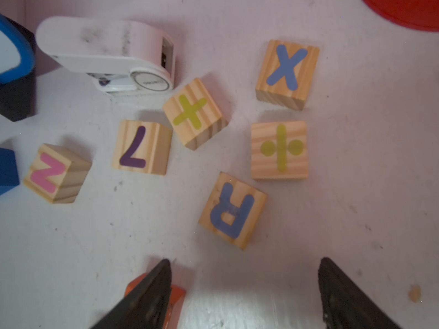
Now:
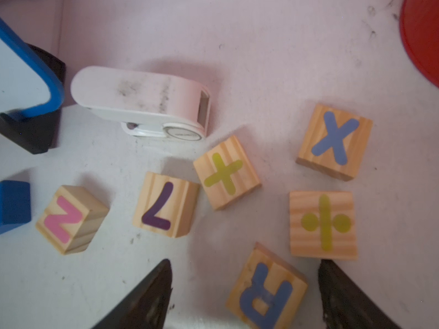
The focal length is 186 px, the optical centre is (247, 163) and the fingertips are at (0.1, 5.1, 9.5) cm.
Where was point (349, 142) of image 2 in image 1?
[299, 69]
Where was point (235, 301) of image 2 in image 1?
[206, 217]
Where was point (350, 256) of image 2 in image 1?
[302, 175]
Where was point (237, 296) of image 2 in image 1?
[208, 213]
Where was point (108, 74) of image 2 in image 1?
[71, 23]
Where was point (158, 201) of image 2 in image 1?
[132, 144]
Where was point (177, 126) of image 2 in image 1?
[142, 70]
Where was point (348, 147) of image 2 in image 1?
[298, 74]
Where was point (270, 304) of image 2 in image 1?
[236, 215]
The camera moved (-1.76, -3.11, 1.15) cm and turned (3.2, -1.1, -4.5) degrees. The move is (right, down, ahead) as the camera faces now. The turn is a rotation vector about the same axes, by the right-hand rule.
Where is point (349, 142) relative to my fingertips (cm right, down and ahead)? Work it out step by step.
Match in image 1: (299, 69)
Lens distortion: small, but non-square pixels can throw off triangulation
Depth by eye ≈ 9.6 cm
Right of the camera = (x - centre x) · depth / focal length = (349 - 247) · 9.6 / 186 = 5.3 cm
Down from the camera = (y - centre y) · depth / focal length = (142 - 163) · 9.6 / 186 = -1.1 cm
Offset = (right, down, depth) - fingertips = (5.3, -1.1, 9.6) - (0.1, 5.1, 9.5) = (5.2, -6.2, 0.1) cm
Between the fingers? no
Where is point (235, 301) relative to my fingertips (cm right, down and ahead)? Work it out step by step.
Match in image 1: (206, 217)
Lens distortion: small
Without the rotation = (206, 217) rotated by (-3.2, 1.1, 4.5) degrees = (204, 225)
Parallax in y = 225 - 301 = -76 px
Pixels from centre = 225 - 163 = 62 px
Depth = (focal length · move down - pixels from centre · move ahead) / parallax = (186 · (-3.11) - 62 · 1.15) / (-76) = (-578.46 - 71.3) / (-76) = -649.76 / (-76) = 8.5 cm
Right of the camera ≈ -0.5 cm
Down from the camera ≈ 5.9 cm
Offset = (right, down, depth) - fingertips = (-0.5, 5.9, 8.5) - (0.1, 5.1, 9.5) = (-0.6, 0.8, -1.0) cm
Between the fingers? yes
